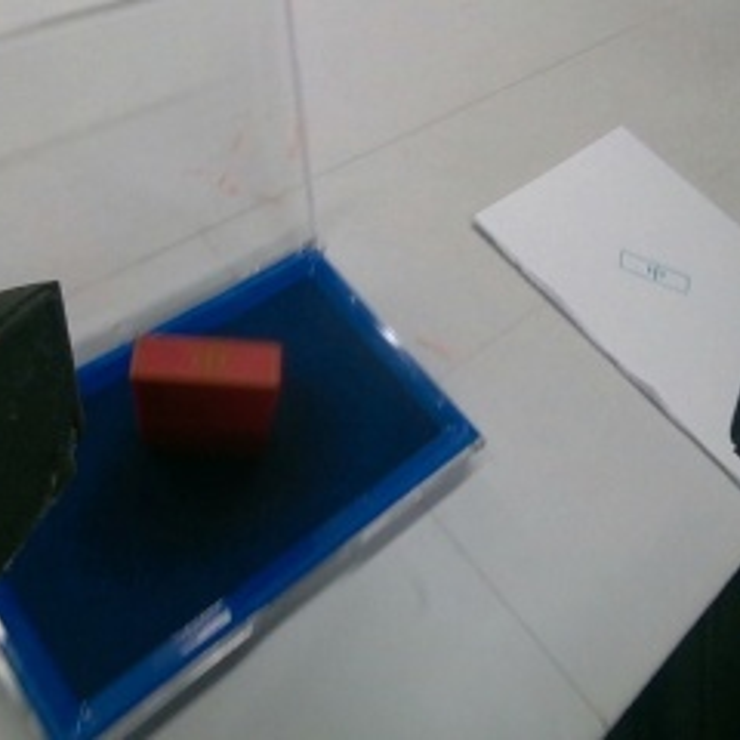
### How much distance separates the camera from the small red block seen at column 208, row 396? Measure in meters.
approx. 0.156 m

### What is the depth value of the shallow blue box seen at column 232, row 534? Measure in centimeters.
approx. 17.2 cm

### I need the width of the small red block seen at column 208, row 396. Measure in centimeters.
approx. 3.4 cm

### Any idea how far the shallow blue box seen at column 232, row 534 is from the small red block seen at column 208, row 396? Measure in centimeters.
approx. 4.0 cm

